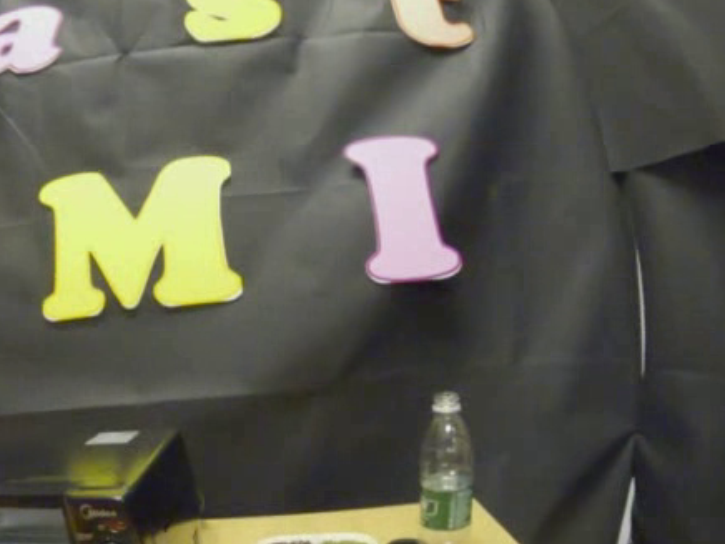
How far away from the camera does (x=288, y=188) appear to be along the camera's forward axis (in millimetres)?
905

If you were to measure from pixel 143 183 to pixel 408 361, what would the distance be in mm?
570

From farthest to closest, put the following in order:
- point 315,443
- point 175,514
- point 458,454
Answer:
point 315,443 > point 458,454 > point 175,514

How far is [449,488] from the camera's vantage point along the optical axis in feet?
1.697

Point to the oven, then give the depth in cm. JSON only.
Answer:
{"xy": [25, 531], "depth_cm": 48.3}

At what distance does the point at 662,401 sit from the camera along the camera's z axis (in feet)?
2.760

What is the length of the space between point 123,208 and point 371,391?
55.3 cm

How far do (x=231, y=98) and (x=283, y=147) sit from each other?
0.495ft

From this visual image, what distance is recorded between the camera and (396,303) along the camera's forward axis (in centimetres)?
88.2

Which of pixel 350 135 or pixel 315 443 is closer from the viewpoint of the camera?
pixel 315 443

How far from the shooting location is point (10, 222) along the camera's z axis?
0.804m

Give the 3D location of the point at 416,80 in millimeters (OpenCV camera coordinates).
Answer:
(119, -427, 971)

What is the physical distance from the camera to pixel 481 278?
91.4 cm

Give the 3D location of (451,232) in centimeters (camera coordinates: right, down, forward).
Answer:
(15.3, -8.2, 91.1)

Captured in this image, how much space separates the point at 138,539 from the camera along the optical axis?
1.070ft

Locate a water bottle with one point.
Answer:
(446, 481)

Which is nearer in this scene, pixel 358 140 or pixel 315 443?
pixel 315 443

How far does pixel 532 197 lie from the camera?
0.952 metres

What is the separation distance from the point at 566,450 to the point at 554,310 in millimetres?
285
